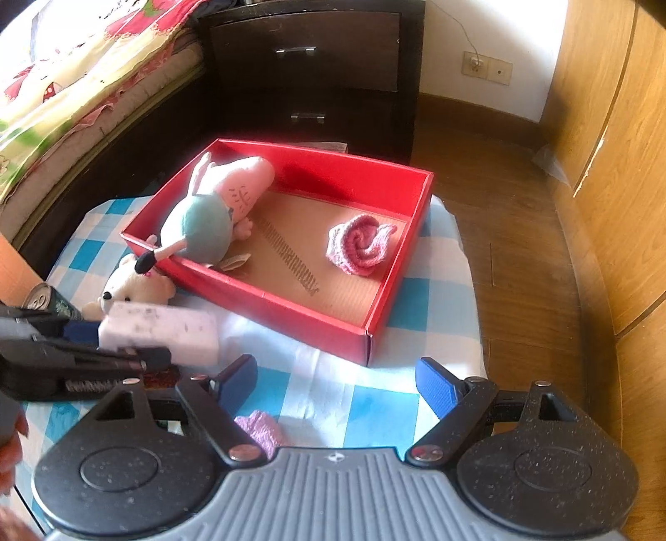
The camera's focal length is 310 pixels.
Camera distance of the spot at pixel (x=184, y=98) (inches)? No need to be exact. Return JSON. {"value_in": 23}
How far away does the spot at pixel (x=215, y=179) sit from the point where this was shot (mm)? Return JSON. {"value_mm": 296}
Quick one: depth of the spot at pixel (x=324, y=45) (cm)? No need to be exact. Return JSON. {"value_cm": 52}
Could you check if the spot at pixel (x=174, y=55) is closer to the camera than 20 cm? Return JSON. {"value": false}
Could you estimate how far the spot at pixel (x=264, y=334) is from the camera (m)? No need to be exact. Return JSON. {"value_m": 0.28}
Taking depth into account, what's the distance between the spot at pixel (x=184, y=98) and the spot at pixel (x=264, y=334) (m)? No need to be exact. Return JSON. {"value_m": 0.68}
